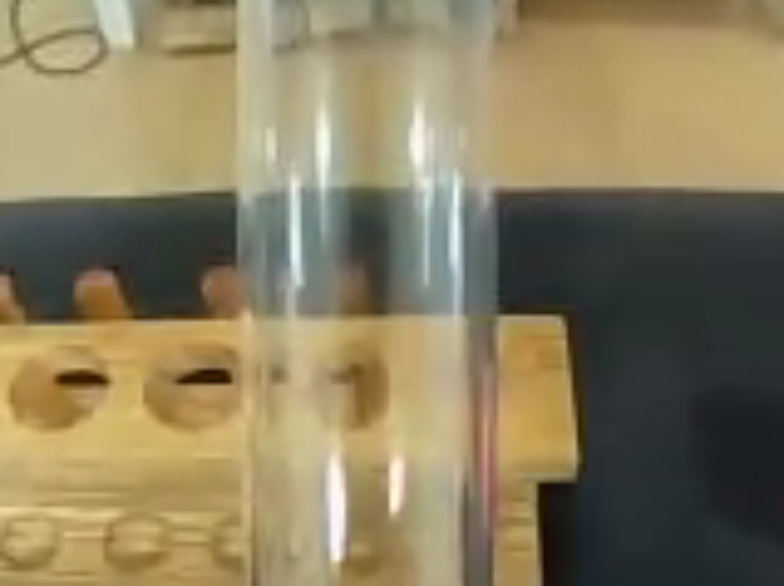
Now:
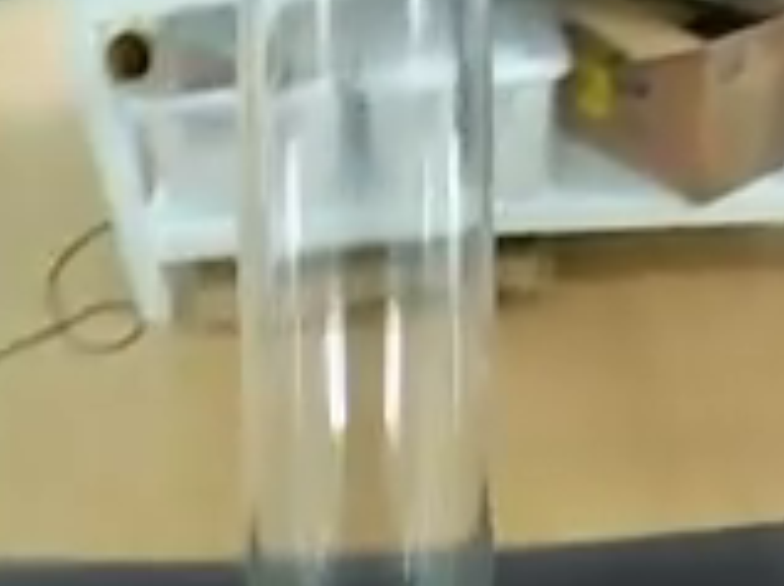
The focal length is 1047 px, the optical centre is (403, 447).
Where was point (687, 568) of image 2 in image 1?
[600, 220]
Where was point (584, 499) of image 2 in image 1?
hidden
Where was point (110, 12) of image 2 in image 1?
out of view
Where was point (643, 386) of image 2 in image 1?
[601, 130]
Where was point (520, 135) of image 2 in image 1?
out of view
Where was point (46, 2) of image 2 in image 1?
out of view
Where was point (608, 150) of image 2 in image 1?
out of view
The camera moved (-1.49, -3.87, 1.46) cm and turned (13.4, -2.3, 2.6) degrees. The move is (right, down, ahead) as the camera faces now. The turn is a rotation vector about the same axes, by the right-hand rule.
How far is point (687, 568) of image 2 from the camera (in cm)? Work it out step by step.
Match in image 1: (600, 220)
Lens distortion: too large to triangulate
Depth ~ 33.4 cm
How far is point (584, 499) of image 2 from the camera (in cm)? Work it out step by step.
Match in image 1: hidden, so can't triangulate
Depth ~ 135.9 cm
